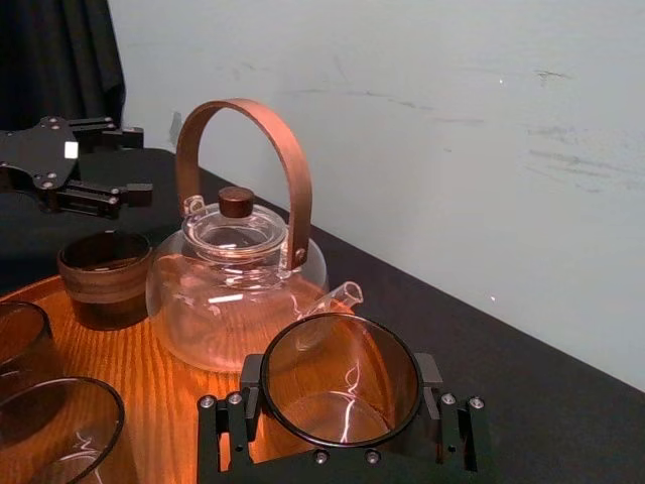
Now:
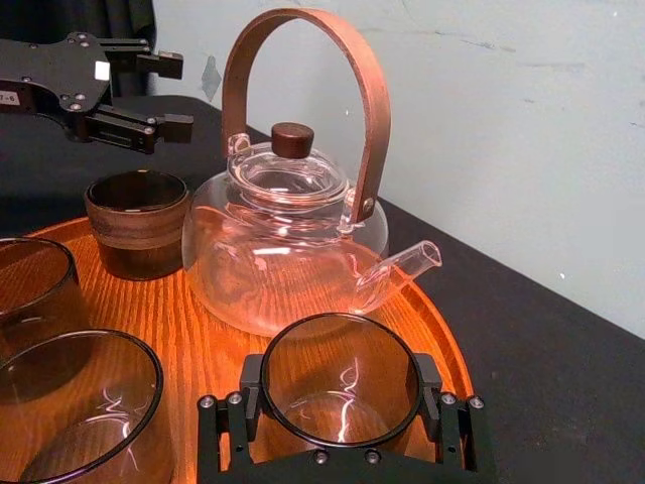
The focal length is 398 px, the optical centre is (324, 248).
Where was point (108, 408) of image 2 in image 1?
[81, 447]
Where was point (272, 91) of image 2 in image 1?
[234, 143]
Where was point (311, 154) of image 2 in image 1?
[254, 212]
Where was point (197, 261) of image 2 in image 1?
[161, 310]
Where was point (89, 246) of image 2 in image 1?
[62, 303]
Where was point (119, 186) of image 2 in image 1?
[89, 246]
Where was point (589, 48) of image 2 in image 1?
[486, 108]
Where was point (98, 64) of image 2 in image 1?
[67, 144]
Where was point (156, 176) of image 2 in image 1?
[122, 236]
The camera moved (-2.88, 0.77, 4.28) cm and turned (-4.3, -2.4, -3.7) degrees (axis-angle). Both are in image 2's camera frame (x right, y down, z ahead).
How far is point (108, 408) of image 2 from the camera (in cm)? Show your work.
Match in image 1: (81, 447)
Lens distortion: small
Without the rotation = (81, 447) rotated by (4.3, 2.4, 3.7) degrees = (100, 392)
Shift in y = 392 - 408 = -16 px
Pixels from centre = 392 - 248 = 144 px
Depth = (focal length * move down - pixels from centre * move ahead) / shift = (398 * 0.77 - 144 * 4.28) / (-16) = (306.46 - 616.32) / (-16) = -309.86 / (-16) = 19.4 cm
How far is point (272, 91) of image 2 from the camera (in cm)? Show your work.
Match in image 1: (234, 143)
Lens distortion: small
Without the rotation = (234, 143) rotated by (4.3, 2.4, 3.7) degrees = (257, 106)
Shift in x = 257 - 272 = -15 px
Pixels from centre = 257 - 324 = -67 px
Depth = (focal length * move right - pixels from centre * move ahead) / shift = (398 * (-2.88) - (-67) * 4.28) / (-15) = (-1146.24 - (-286.76)) / (-15) = -859.48 / (-15) = 57.3 cm
